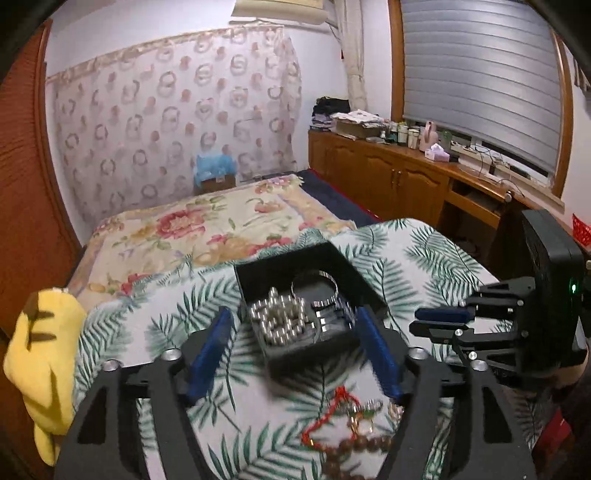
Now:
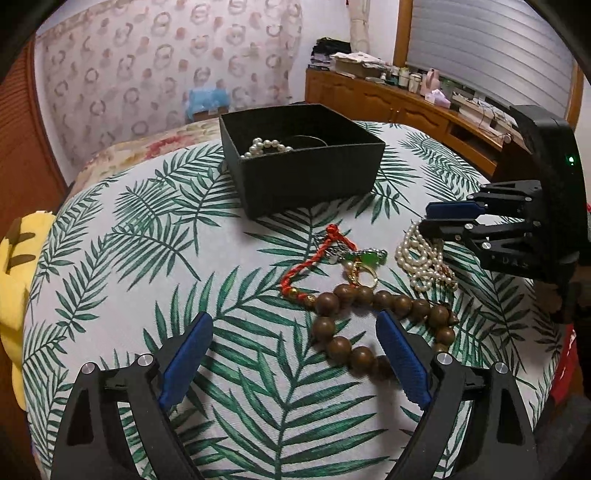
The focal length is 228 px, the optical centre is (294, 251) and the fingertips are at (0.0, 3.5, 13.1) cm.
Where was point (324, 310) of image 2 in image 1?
[332, 457]
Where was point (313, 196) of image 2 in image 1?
[325, 354]
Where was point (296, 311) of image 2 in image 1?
[313, 453]
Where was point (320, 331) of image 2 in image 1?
[329, 470]
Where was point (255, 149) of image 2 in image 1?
[271, 309]
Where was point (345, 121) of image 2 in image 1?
[350, 268]
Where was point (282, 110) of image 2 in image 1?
[294, 254]
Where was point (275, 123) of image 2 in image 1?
[287, 266]
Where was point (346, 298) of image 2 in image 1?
[348, 447]
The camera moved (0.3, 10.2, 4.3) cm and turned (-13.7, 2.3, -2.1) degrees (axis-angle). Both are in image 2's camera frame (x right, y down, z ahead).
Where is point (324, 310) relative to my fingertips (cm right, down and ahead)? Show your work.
In image 1: (332, 457)
Lens distortion: too large to triangulate
Depth by eye ≈ 12.1 cm
Right of the camera = (x - centre x) × depth / focal length = (324 - 294) × 12.1 / 228 = 1.6 cm
Down from the camera = (y - centre y) × depth / focal length = (310 - 251) × 12.1 / 228 = 3.1 cm
From the fingertips = (right, down, depth) - fingertips = (1.6, 3.1, 12.1) - (0.0, 3.5, 13.1) = (1.6, -0.4, -1.0) cm
Between the fingers? yes
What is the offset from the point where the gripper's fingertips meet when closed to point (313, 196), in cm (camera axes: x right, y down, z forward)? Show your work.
In image 1: (325, 354)
Lens distortion: too large to triangulate
Depth by eye ≈ 19.0 cm
Right of the camera = (x - centre x) × depth / focal length = (313 - 294) × 19.0 / 228 = 1.6 cm
Down from the camera = (y - centre y) × depth / focal length = (196 - 251) × 19.0 / 228 = -4.6 cm
From the fingertips = (right, down, depth) - fingertips = (1.6, -4.6, 19.0) - (0.0, 3.5, 13.1) = (1.6, -8.1, 5.9) cm
Between the fingers? no
